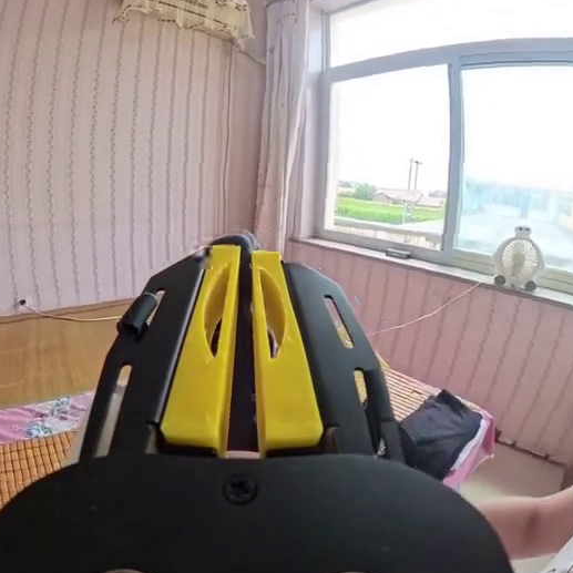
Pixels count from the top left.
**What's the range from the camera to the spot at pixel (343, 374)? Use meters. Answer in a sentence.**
It's 0.08 meters away.

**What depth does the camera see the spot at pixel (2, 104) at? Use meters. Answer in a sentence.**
Its depth is about 1.14 meters.

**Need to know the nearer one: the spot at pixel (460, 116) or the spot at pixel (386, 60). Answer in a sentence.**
The spot at pixel (460, 116) is closer.

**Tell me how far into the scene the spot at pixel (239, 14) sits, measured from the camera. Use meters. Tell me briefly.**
1.83 meters from the camera.

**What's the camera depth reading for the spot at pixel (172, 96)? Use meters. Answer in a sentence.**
The spot at pixel (172, 96) sits about 1.91 meters away.

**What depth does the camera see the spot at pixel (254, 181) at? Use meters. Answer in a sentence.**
The camera is 2.65 meters from the spot at pixel (254, 181).

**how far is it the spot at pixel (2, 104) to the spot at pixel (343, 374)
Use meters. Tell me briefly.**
Just about 2.25 meters.

